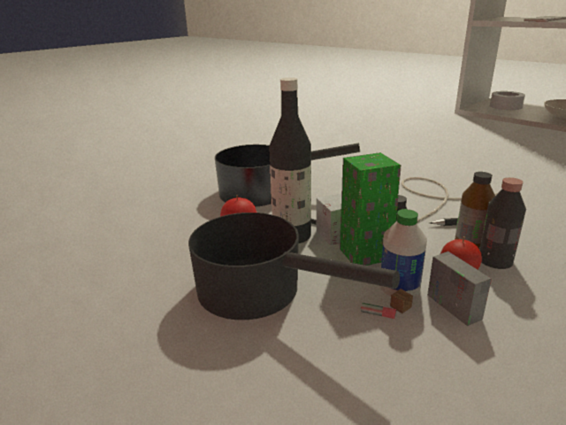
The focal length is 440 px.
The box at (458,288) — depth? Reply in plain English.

The box at (458,288) sits 62.7 cm from the camera.

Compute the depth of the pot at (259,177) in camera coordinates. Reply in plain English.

The distance between the lens and the pot at (259,177) is 96.9 cm.

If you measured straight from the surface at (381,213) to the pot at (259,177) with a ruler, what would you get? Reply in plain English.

Taking depth into account, the surface at (381,213) and the pot at (259,177) are 32.8 cm apart.

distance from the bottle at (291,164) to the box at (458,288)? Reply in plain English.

The actual distance between the bottle at (291,164) and the box at (458,288) is close to 33.7 cm.

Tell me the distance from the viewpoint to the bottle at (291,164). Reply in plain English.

Looking through the camera, the bottle at (291,164) is about 77.5 cm away.

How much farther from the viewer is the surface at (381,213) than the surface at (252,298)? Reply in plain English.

From the viewpoint, the surface at (381,213) is farther than the surface at (252,298) by approximately 9.9 cm.

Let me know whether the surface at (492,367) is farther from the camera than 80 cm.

nope

